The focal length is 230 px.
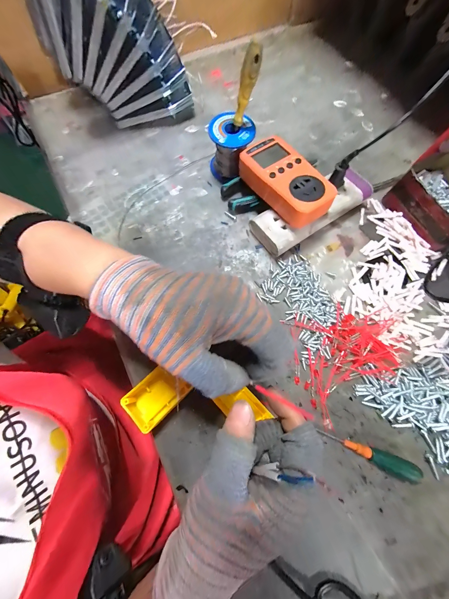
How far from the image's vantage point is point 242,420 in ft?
0.481

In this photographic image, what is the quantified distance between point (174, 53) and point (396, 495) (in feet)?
1.994

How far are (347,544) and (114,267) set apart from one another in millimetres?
321

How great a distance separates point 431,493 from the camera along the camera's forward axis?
0.228 m

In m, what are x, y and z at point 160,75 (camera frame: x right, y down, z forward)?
(-0.095, -0.331, 0.335)

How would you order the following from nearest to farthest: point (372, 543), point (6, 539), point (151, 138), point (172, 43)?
point (6, 539)
point (372, 543)
point (172, 43)
point (151, 138)

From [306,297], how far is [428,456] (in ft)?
0.678

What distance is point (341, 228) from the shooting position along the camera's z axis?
32.8 centimetres

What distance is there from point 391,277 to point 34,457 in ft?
1.356

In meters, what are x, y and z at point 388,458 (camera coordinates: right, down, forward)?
(0.168, 0.163, 0.232)

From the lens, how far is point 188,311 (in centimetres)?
13.3

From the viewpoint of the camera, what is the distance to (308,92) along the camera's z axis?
421 mm

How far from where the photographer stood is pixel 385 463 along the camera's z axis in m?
0.231

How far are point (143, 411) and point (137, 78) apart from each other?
0.454 metres

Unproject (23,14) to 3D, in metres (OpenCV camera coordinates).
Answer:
(-0.291, -0.413, 0.328)

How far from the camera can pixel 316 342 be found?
27.2cm

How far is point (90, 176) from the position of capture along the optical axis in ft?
1.154

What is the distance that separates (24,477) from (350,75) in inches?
29.24

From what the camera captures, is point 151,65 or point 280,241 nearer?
point 280,241

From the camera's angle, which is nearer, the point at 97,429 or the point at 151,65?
the point at 97,429

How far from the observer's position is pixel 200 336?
13.6 cm

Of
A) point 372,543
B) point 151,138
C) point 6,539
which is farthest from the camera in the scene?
point 151,138

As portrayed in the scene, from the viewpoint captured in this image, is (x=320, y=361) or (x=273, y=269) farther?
(x=273, y=269)
